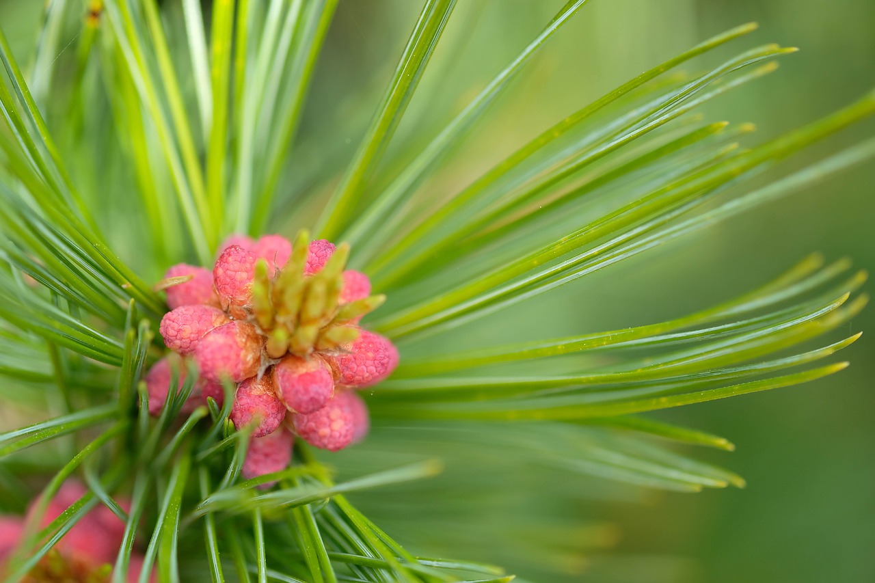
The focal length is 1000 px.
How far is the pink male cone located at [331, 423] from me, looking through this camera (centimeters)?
Maybe 12.2 cm.
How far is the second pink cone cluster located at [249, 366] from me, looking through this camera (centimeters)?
Maybe 11.7 cm.
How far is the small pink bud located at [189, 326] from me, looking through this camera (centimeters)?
Maybe 11.7 cm.
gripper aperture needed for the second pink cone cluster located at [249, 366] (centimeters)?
Looks like 3.0 cm.
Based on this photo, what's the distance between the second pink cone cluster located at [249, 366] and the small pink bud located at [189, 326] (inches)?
0.3 in
